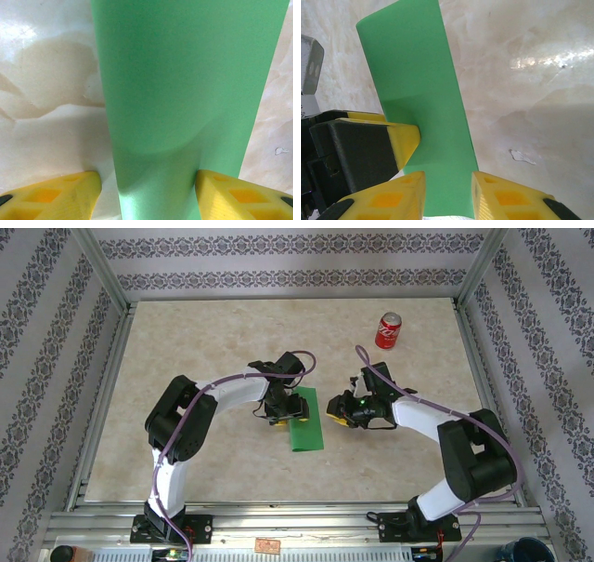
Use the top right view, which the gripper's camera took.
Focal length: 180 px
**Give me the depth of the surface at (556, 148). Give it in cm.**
approx. 9.7 cm

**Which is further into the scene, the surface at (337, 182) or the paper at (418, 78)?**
the paper at (418, 78)

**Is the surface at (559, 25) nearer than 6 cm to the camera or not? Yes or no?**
no

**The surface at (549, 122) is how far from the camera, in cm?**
approx. 9.6 cm

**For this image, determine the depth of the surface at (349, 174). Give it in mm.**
approx. 120 mm

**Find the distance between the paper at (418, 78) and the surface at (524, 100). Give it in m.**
approx. 0.088 m

